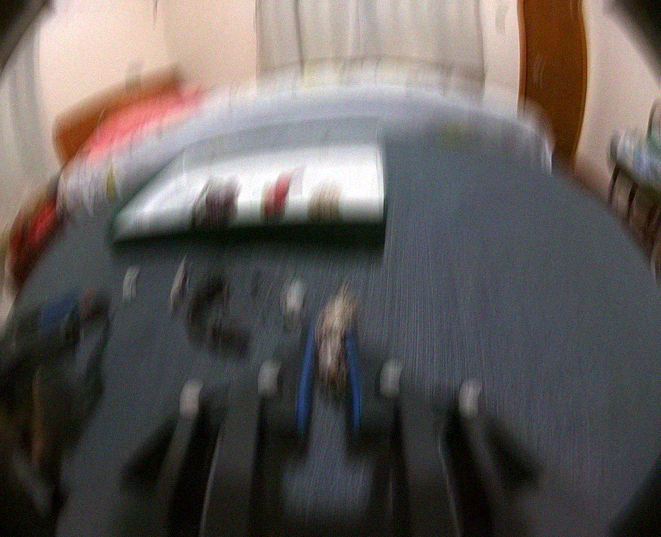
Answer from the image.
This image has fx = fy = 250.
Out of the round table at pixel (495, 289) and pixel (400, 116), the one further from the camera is pixel (400, 116).
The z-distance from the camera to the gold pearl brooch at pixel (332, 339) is 11.9cm.
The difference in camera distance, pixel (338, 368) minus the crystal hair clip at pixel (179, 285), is -6.1cm.
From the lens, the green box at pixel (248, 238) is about 19.4cm away.
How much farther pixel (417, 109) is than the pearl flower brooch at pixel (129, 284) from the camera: 25.7cm.
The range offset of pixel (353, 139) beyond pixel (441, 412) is 25.6cm.
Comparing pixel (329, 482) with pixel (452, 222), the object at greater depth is pixel (452, 222).
